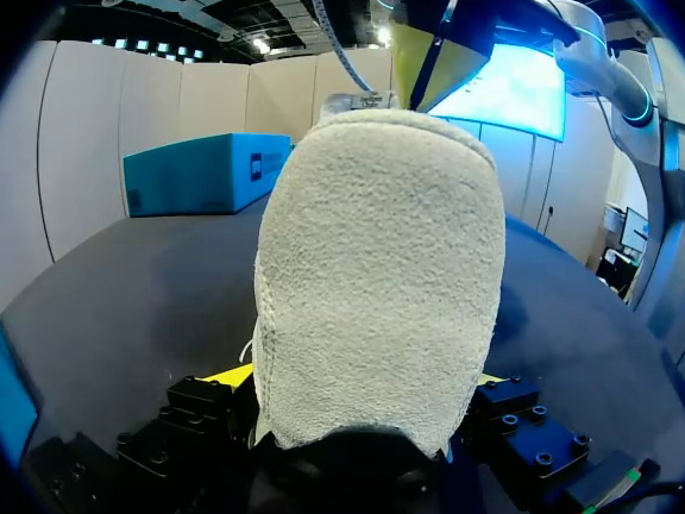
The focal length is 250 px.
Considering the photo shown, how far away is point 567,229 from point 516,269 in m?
2.511

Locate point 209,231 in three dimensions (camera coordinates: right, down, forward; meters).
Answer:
(-0.195, -0.039, 0.333)

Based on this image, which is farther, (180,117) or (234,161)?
(180,117)

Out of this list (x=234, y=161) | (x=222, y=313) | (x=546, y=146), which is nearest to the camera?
(x=222, y=313)

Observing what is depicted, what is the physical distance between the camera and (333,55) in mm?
1823

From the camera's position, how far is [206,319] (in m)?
0.166

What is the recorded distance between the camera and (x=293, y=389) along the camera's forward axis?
0.173ft

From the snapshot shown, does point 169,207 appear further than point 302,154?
Yes

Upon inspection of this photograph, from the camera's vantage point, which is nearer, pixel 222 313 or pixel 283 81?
pixel 222 313

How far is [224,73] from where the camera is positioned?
1880mm

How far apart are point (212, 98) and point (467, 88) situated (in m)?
2.318

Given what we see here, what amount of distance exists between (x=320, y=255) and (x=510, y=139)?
2.075m

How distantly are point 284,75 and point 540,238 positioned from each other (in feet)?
8.565

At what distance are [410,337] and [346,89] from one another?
2440 mm

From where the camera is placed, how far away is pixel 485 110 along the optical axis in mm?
1283

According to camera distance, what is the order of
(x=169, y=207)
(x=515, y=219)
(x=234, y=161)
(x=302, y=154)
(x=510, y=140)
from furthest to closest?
(x=510, y=140)
(x=515, y=219)
(x=169, y=207)
(x=234, y=161)
(x=302, y=154)

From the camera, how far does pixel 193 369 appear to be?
0.123 metres

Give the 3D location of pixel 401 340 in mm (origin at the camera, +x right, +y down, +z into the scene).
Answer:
(12, 18, 50)

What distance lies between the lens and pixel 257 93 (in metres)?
2.149

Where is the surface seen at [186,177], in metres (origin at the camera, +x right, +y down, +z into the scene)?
(-0.285, -0.147, 0.378)

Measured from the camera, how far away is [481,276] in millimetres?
49

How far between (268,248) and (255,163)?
476 millimetres

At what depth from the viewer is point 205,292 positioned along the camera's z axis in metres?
0.197
